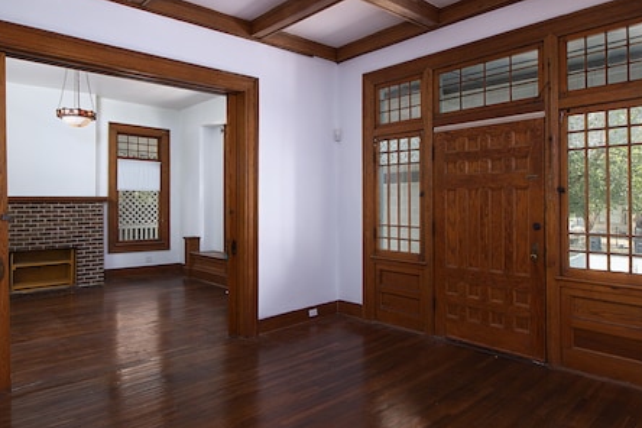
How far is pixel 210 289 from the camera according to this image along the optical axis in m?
6.63

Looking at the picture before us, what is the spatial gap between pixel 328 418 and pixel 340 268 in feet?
8.59

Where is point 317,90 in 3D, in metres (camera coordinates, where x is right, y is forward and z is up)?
(-0.05, 5.05, 1.46)

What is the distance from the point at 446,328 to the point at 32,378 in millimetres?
3556

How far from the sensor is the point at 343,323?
192 inches

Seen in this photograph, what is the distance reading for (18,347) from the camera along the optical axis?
3.94 meters

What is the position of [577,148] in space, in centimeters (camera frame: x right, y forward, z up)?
(202, 343, 52)

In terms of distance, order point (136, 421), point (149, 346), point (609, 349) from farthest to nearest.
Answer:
point (149, 346) → point (609, 349) → point (136, 421)

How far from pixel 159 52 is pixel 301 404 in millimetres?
3075

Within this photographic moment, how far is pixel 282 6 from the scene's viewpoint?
3908 millimetres

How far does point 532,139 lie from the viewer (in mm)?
3638

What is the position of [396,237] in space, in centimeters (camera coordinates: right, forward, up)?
(82, 473, -26)

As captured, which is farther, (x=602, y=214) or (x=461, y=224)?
(x=461, y=224)

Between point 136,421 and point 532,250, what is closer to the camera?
point 136,421

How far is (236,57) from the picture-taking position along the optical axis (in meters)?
4.26

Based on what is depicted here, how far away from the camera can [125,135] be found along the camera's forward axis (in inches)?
302

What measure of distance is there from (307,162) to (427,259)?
171 cm

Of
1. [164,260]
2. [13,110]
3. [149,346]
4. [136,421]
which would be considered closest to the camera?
[136,421]

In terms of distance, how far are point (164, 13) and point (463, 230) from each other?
3342 mm

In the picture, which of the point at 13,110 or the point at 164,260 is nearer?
the point at 13,110

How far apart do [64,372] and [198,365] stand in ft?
3.38

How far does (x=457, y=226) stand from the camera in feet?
13.6

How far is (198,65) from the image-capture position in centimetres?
395
